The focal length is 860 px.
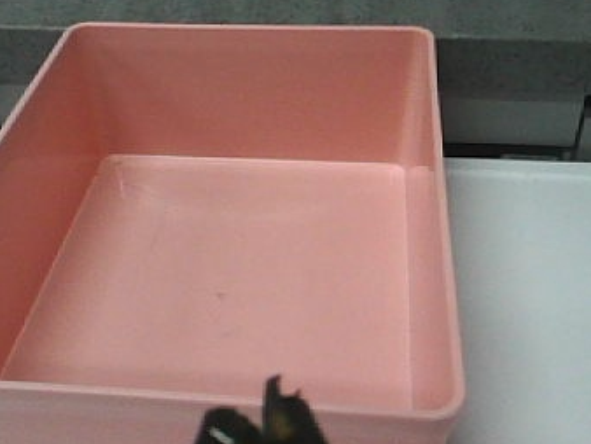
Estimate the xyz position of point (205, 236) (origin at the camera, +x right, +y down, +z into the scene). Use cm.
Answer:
(-5.8, 1.0, 55.0)

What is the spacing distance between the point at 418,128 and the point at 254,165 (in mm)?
123

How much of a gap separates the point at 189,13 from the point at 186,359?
10.24 inches

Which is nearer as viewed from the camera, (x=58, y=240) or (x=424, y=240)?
(x=424, y=240)

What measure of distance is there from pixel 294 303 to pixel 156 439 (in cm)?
17.9

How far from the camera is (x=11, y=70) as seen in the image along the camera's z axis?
2.000 feet

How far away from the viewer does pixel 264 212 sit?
0.570 metres

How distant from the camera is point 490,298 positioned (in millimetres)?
510

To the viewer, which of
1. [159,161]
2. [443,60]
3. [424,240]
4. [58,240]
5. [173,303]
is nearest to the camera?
[424,240]

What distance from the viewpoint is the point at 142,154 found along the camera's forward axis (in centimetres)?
62.2

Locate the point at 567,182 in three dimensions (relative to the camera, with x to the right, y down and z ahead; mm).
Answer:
(184, -26, 599)

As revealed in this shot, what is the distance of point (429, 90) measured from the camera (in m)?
0.504

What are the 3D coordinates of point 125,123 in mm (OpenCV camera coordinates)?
(-121, -70, 608)

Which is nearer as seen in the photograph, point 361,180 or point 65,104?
point 65,104

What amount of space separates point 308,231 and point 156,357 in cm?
13.9

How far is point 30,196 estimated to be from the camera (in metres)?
0.494

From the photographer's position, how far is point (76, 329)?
0.483 meters

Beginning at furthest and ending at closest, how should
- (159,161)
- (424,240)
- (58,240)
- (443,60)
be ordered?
1. (159,161)
2. (443,60)
3. (58,240)
4. (424,240)

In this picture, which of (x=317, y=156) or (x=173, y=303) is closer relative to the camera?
(x=173, y=303)

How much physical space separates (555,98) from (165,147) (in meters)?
0.272

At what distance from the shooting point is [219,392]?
44.9cm

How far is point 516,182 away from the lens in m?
0.600

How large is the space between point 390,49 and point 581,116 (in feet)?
0.480
